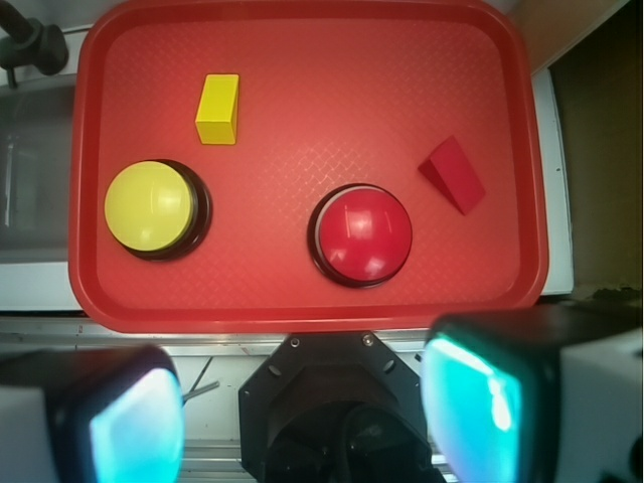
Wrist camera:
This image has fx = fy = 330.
Depth estimate for the yellow button near x=149, y=207, please. Measure in cm. Approximately 24.8 centimeters.
If you measured straight from the red tray near x=302, y=50 to the yellow button near x=149, y=207 with a ruler, what would you get (cm)? Approximately 19.9 centimeters.
I'd like to know the width of the red dome button near x=362, y=232. Measure in cm. Approximately 8.4 centimeters.
the red wedge block near x=453, y=172, width
Measure in cm. Approximately 3.8 centimeters.
